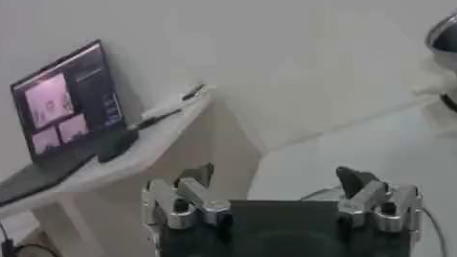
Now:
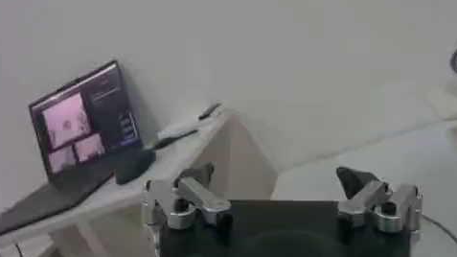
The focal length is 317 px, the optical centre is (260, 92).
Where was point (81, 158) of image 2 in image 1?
[65, 139]
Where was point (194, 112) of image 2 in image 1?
[178, 92]
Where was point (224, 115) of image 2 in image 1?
[208, 96]
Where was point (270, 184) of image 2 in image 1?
[254, 165]
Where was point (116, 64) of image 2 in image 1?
[99, 44]
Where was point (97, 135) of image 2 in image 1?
[81, 116]
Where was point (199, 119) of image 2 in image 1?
[183, 99]
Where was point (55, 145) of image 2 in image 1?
[38, 125]
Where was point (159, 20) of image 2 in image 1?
out of view
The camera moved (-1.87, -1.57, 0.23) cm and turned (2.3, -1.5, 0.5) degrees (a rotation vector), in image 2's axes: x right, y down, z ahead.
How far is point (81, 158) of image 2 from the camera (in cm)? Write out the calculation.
In image 1: (65, 139)
Lens distortion: small
With the camera's turn undone = (65, 139) rotated by (-2.3, 1.5, -0.5) degrees = (75, 153)
Shift in x = 75 - 81 = -6 px, too small to triangulate
Estimated depth ~ 91.7 cm
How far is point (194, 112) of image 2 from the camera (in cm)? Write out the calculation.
In image 1: (178, 92)
Lens distortion: small
With the camera's turn undone = (178, 92) rotated by (-2.3, 1.5, -0.5) degrees = (187, 105)
Shift in x = 187 - 194 = -7 px, too small to triangulate
Estimated depth ~ 86.0 cm
